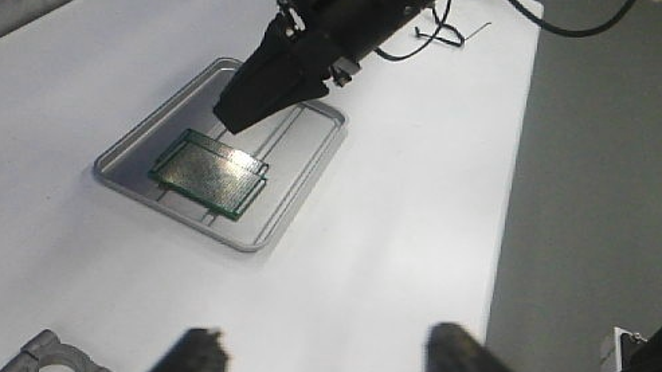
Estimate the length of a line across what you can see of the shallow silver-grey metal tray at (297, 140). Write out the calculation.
Real size: about 15.0 cm
Edges: (152, 113), (308, 190)
Size in pixels = sqrt((308 - 152)^2 + (190 - 113)^2) = 174 px
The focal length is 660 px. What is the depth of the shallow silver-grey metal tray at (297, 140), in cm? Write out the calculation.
Depth = focal length * real size / size in pixels = 660 * 15.0 / 174 = 56.9 cm
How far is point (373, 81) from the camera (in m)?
0.75
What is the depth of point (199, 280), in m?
0.46
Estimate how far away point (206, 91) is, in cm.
62.5
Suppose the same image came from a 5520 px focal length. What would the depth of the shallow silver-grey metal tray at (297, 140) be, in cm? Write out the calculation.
Depth = focal length * real size / size in pixels = 5520 * 15.0 / 174 = 475.9 cm
